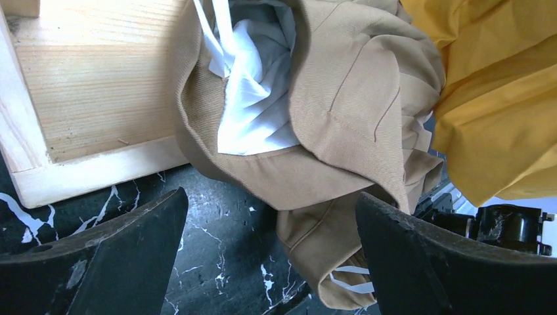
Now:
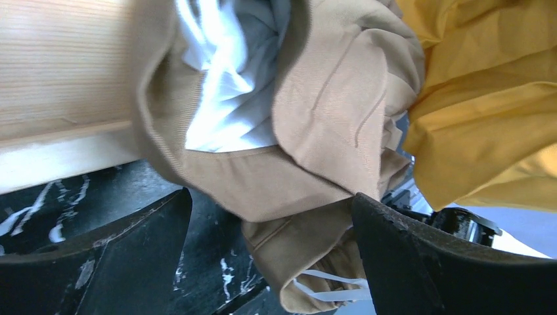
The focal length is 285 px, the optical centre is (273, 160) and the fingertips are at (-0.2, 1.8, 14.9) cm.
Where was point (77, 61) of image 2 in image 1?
[127, 93]
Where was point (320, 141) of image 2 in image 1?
[338, 138]
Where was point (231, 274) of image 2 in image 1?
[271, 280]
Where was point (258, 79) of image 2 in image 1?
[275, 87]
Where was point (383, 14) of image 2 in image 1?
[390, 21]
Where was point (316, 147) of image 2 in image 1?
[335, 143]
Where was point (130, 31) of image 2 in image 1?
[166, 64]
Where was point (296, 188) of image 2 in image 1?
[320, 180]
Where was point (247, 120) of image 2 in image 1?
[270, 124]
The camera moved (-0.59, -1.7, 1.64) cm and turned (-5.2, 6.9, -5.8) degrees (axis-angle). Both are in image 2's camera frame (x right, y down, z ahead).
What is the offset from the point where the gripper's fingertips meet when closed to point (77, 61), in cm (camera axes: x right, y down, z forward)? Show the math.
In image 1: (127, 93)
Lens distortion: small
With the camera's turn undone = (127, 93) rotated by (5.2, -6.9, 5.8) degrees = (85, 41)
Shift in y = 41 − 61 = -20 px
Pixels from centre = 41 − 160 = -119 px
Depth = (focal length × move down − pixels from centre × move ahead) ÷ shift = (285 × (-1.7) − (-119) × 1.64) ÷ (-20) = (-484.5 − (-195.16)) ÷ (-20) = -289.34 ÷ (-20) = 14.5 cm
Right of the camera ≈ -10.2 cm
Down from the camera ≈ -5.1 cm
Offset = (right, down, depth) − fingertips = (-10.2, -5.1, 14.5) − (-0.2, 1.8, 14.9) = (-10.0, -6.9, -0.4) cm
Would the fingertips close on that exact spot? no
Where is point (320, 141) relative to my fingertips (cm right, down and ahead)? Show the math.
In image 1: (338, 138)
Lens distortion: small
With the camera's turn undone = (338, 138) rotated by (5.2, -6.9, 5.8) degrees = (306, 117)
Shift in y = 117 − 141 = -24 px
Pixels from centre = 117 − 160 = -43 px
Depth = (focal length × move down − pixels from centre × move ahead) ÷ shift = (285 × (-1.7) − (-43) × 1.64) ÷ (-24) = (-484.5 − (-70.52)) ÷ (-24) = -413.98 ÷ (-24) = 17.2 cm
Right of the camera = (x − centre x) × depth ÷ focal length = (320 − 273) × 17.2 ÷ 285 = 2.8 cm
Down from the camera = (y − centre y) × depth ÷ focal length = (141 − 160) × 17.2 ÷ 285 = -1.1 cm
Offset = (right, down, depth) − fingertips = (2.8, -1.1, 17.2) − (-0.2, 1.8, 14.9) = (3.0, -2.9, 2.3) cm
Would the fingertips close on that exact spot? no
